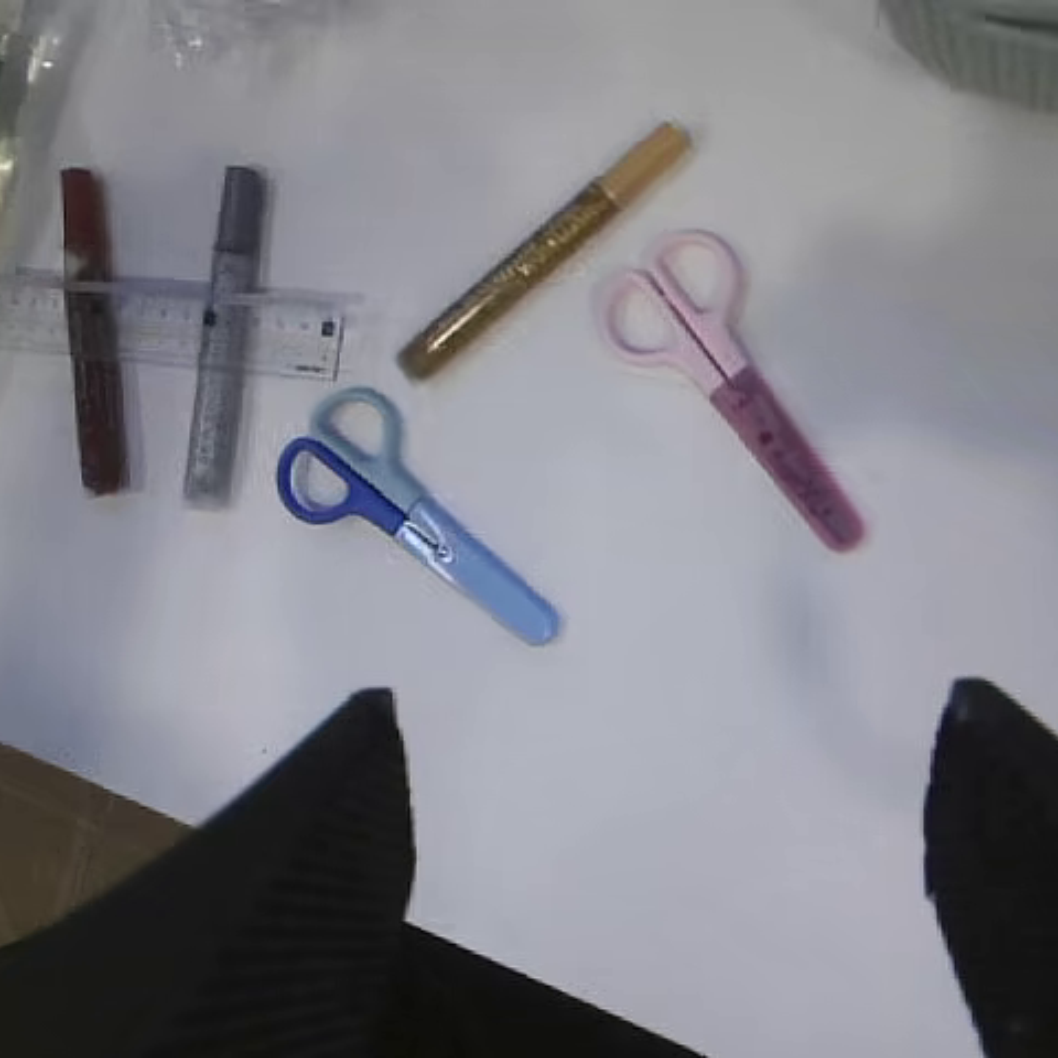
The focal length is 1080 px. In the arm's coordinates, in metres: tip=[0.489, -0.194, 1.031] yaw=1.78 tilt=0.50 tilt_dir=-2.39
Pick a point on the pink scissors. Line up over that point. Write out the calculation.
Pink scissors: at (699, 347)
Where the gripper would land: (847, 563)
Offset right in the picture: about -0.051 m
Offset up in the picture: about 0.073 m
Picture right, in the arm's axes = (cos(yaw), sin(yaw)) = (cos(1.78), sin(1.78)) = (-0.208, 0.978)
Picture up, in the arm's axes = (-sin(yaw), cos(yaw)) = (-0.978, -0.208)
Move = offset right * picture right + offset up * picture up = -0.051 * (-0.208, 0.978) + 0.073 * (-0.978, -0.208) = (-0.061, -0.065) m
Goal = tip + move = (0.489, -0.194) + (-0.061, -0.065) = (0.428, -0.259) m
Distance to move = sqrt((-0.061)^2 + (-0.065)^2) = 0.089 m
Lined up already (within 0.02 m)? 0.089 >= 0.02, so no
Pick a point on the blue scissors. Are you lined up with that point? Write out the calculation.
Blue scissors: at (386, 494)
Where the gripper would land: (847, 563)
Offset right in the picture: about -0.167 m
Offset up in the picture: about 0.023 m
Picture right, in the arm's axes = (cos(yaw), sin(yaw)) = (cos(1.78), sin(1.78)) = (-0.208, 0.978)
Picture up, in the arm's axes = (-sin(yaw), cos(yaw)) = (-0.978, -0.208)
Move = offset right * picture right + offset up * picture up = -0.167 * (-0.208, 0.978) + 0.023 * (-0.978, -0.208) = (0.012, -0.168) m
Goal = tip + move = (0.489, -0.194) + (0.012, -0.168) = (0.501, -0.362) m
Distance to move = sqrt(0.012^2 + (-0.168)^2) = 0.168 m
Lined up (within 0.02 m)? 0.168 >= 0.02, so no
